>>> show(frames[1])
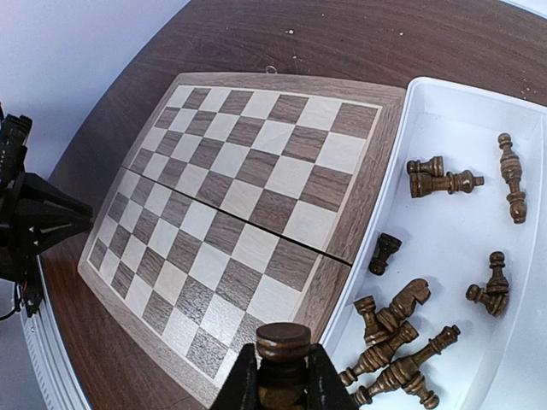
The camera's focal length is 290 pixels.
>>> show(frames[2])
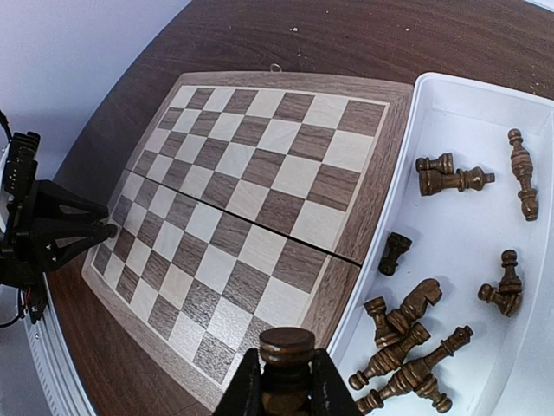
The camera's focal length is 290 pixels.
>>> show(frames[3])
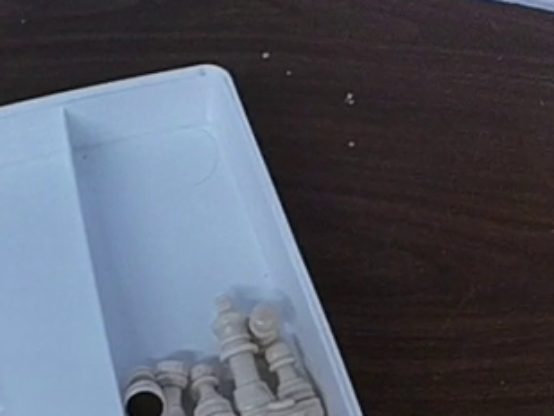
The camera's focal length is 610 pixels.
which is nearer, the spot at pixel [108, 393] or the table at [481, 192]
spot at pixel [108, 393]
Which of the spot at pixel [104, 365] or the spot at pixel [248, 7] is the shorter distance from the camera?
spot at pixel [104, 365]
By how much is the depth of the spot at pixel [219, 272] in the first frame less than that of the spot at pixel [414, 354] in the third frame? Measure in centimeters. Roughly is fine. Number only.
6
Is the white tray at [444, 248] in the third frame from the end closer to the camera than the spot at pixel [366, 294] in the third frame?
yes
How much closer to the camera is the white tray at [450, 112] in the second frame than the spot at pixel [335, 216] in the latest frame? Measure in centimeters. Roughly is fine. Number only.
11
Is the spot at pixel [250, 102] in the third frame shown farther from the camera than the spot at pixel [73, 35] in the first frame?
no
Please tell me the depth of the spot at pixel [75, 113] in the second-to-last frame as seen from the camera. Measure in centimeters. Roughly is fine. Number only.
49
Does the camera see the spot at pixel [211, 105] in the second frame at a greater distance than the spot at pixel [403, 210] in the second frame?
yes
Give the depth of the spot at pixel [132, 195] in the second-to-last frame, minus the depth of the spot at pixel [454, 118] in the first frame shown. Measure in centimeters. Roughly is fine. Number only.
10
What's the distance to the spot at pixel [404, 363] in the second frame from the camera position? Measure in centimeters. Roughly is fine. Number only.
16
